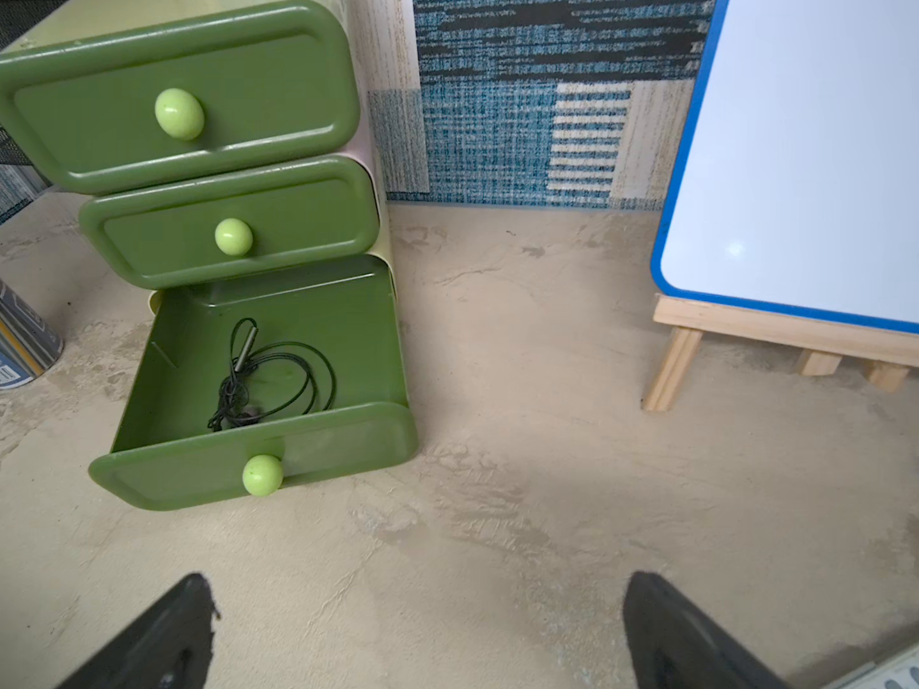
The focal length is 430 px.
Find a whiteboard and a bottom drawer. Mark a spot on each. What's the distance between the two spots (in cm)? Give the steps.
Whiteboard: pixel (856, 190), depth ~ 21.3 cm
Bottom drawer: pixel (174, 464), depth ~ 26.7 cm
Offset in the image plane ~ 39.4 cm
Depth offset = 26.7 - 21.3 = 5.4 cm
Distance = sqrt(offset in the image plane**2 + depth offset**2) = sqrt(39.4**2 + 5.4**2) = 39.8 cm
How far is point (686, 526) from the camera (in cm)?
26.0
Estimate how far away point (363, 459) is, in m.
0.294
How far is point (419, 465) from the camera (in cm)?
30.8
